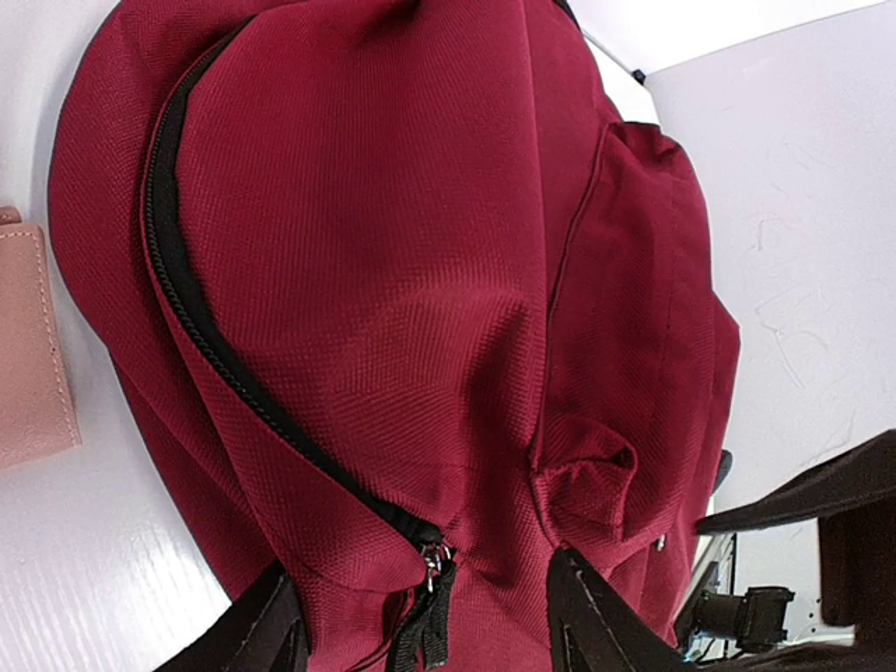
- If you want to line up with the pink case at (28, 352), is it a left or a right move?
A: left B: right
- A
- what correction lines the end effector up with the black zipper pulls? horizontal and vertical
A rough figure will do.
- Left 0.00 meters, then down 0.02 meters.
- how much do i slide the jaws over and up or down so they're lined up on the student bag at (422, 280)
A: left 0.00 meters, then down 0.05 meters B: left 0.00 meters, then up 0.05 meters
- B
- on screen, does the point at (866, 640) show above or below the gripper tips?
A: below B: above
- A
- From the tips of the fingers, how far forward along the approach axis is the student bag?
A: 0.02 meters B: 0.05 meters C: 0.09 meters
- B
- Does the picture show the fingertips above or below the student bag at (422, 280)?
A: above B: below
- B
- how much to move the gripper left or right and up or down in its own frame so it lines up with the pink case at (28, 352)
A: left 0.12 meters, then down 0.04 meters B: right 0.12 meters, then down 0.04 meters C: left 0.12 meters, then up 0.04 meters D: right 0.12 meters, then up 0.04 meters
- C
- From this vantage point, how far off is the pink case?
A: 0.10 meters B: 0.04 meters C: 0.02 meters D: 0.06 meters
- A
